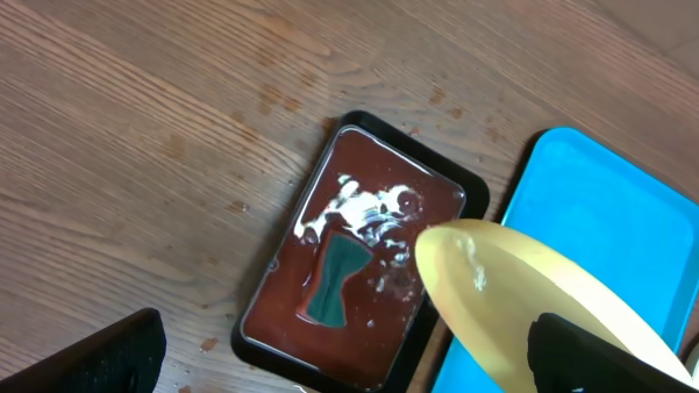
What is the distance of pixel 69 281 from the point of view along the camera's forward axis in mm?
355

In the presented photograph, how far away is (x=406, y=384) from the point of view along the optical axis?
0.40 m

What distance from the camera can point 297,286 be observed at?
39.9 cm

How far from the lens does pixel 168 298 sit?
373 millimetres

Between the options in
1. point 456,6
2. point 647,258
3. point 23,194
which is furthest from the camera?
point 647,258

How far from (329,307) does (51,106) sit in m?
0.34

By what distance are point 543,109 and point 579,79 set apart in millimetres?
73

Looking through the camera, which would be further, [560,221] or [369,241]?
[560,221]

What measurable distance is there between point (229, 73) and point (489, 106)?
306 mm

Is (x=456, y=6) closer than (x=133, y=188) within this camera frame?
No

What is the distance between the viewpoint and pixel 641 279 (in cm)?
50.1

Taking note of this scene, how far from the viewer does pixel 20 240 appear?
0.35 meters

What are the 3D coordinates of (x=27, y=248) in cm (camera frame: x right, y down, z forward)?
(-30.2, 4.8, 34.9)

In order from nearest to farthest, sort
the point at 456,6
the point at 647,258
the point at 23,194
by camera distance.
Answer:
the point at 23,194
the point at 456,6
the point at 647,258

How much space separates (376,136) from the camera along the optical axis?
42.2cm

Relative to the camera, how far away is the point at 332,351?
404mm

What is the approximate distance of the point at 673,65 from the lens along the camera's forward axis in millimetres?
533

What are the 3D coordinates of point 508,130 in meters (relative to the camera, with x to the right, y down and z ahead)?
(0.198, -0.082, 0.469)

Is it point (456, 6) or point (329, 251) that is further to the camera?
point (456, 6)

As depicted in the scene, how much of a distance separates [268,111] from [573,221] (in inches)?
15.81

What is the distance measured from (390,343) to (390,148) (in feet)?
0.72

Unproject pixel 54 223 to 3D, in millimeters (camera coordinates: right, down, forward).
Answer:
(-281, 26, 354)

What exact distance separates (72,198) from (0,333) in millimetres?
135
